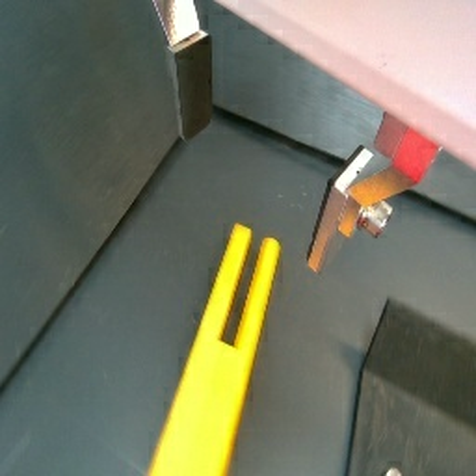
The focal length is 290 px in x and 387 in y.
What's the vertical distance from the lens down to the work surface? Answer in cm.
around 20.0 centimeters

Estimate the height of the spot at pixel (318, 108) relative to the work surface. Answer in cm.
around 3.0 centimeters

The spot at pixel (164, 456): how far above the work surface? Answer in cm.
around 1.5 centimeters

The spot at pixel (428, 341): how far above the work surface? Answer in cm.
around 3.1 centimeters

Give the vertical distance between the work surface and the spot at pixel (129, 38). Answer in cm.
around 6.9 centimeters

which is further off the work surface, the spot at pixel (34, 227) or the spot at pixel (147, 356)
the spot at pixel (34, 227)

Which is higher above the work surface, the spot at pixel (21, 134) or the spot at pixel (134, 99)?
the spot at pixel (21, 134)

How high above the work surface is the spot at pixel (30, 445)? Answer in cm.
around 0.0 centimeters

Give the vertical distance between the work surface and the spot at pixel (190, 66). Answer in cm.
around 11.6 centimeters

